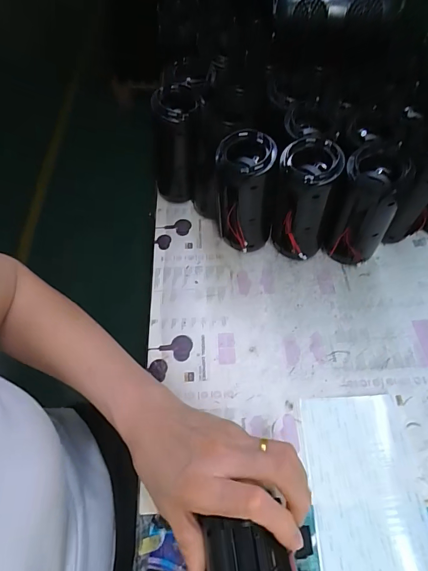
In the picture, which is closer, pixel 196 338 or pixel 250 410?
pixel 250 410

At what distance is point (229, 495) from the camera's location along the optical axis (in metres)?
0.251

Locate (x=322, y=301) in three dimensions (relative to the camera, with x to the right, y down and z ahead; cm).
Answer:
(13.0, 1.9, 43.8)

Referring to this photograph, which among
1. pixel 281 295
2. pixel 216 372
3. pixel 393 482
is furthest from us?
pixel 281 295

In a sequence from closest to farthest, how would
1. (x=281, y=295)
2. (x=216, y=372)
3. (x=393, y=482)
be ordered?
(x=393, y=482)
(x=216, y=372)
(x=281, y=295)

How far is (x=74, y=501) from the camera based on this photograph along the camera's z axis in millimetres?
322

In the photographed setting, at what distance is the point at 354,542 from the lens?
0.998 feet

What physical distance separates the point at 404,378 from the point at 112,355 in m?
0.300

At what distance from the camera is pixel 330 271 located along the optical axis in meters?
0.461

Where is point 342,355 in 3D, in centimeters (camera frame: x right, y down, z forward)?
(14.1, 7.6, 39.8)

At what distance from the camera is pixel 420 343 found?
0.403 m

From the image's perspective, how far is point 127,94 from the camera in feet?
3.333

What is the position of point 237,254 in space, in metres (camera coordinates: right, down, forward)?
(0.030, -0.041, 0.477)

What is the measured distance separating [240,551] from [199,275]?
28.7 centimetres

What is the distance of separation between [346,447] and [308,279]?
0.638ft

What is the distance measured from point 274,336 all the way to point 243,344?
0.121 feet

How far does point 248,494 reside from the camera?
24.8cm

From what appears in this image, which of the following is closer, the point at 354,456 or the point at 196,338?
the point at 354,456

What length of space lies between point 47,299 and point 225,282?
202 mm

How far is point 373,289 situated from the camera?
445mm

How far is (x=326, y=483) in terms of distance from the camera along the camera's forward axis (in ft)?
1.079

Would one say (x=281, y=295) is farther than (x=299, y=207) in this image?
Yes

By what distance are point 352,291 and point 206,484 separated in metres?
0.287
